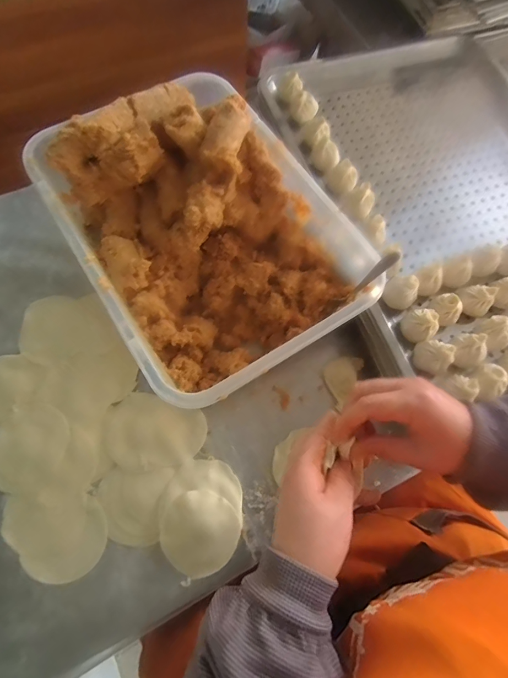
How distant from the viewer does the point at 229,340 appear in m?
0.475

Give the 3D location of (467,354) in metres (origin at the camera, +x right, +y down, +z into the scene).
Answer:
(0.237, 0.017, 0.414)

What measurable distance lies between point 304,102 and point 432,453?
19.83 inches

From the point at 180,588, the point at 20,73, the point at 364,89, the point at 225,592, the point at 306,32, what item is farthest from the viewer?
the point at 306,32

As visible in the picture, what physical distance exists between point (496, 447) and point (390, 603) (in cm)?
13.5

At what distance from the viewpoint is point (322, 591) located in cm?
24.3

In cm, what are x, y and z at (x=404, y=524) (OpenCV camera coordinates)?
(15.7, 19.3, 38.8)

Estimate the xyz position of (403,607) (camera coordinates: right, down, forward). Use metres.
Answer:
(0.094, 0.170, 0.236)

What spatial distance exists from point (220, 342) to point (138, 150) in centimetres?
24.0

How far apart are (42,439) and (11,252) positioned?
26.6 centimetres

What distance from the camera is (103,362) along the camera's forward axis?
46.9cm

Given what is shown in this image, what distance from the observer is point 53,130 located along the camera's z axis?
434 millimetres

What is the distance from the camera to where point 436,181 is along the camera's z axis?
1.794 feet

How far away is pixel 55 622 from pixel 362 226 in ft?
1.863

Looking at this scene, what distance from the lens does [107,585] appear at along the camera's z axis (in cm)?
39.3

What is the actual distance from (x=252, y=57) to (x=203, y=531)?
1.600 m

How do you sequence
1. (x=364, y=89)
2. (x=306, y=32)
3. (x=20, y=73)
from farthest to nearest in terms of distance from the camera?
(x=306, y=32) > (x=20, y=73) > (x=364, y=89)

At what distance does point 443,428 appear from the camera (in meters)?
0.287

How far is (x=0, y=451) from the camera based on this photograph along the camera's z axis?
16.94 inches

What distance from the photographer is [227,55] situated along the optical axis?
3.115 feet

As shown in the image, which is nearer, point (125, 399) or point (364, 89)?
point (125, 399)

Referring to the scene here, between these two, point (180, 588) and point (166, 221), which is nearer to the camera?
point (180, 588)

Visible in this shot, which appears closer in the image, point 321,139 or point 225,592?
point 225,592
